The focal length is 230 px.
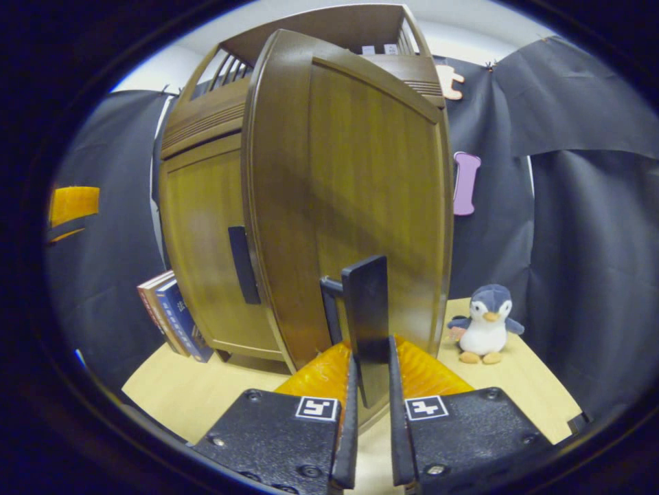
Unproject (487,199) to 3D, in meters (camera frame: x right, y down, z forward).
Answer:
(0.691, -0.258, 0.778)

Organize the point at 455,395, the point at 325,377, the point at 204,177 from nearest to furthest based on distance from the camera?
the point at 455,395 → the point at 325,377 → the point at 204,177

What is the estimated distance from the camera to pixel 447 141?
0.830 ft

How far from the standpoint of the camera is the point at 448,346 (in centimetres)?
49.7

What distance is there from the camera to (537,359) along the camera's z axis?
0.290 metres

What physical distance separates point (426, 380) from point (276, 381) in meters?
0.529

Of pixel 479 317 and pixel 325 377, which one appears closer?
pixel 325 377

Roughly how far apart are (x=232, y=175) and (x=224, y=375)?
0.568m

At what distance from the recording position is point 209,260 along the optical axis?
38.4 cm

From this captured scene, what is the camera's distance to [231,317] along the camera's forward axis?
16.39 inches

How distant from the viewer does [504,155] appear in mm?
688

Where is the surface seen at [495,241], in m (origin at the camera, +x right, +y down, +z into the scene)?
(0.763, -0.037, 0.812)

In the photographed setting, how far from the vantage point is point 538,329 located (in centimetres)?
55.1

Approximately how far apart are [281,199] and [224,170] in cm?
28.0

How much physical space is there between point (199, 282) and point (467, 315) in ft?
2.637

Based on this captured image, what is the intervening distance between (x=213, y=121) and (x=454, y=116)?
948mm

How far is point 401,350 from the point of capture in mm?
109

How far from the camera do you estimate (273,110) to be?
0.335 ft

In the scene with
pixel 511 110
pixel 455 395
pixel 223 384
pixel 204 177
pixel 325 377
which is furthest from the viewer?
pixel 511 110

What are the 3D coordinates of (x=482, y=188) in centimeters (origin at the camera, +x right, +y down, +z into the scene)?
(66.1, -31.2, 77.1)

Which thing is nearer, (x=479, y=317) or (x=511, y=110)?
(x=479, y=317)

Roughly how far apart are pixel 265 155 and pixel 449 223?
0.281 m

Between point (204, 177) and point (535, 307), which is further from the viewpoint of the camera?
point (535, 307)
